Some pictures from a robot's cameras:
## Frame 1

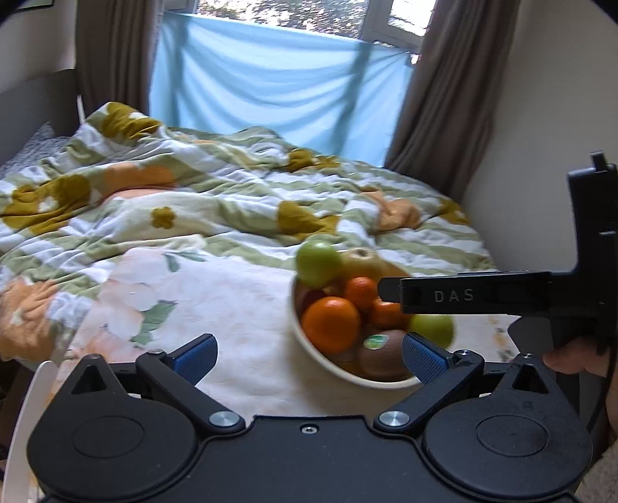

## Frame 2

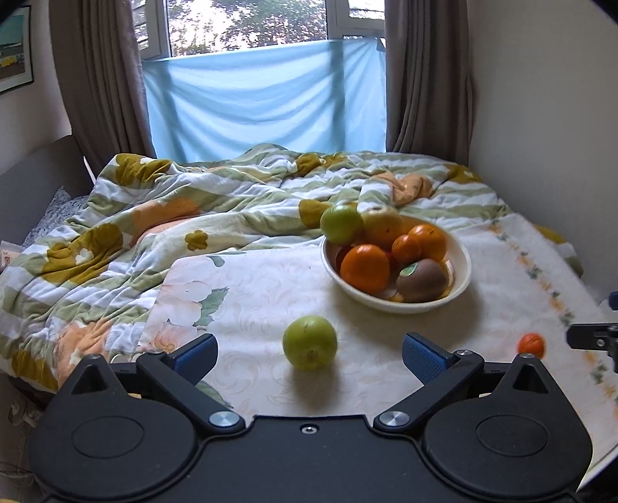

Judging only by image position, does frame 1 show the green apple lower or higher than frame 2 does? higher
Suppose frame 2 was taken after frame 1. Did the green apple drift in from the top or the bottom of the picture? the top
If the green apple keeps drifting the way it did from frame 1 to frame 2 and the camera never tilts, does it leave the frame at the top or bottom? bottom
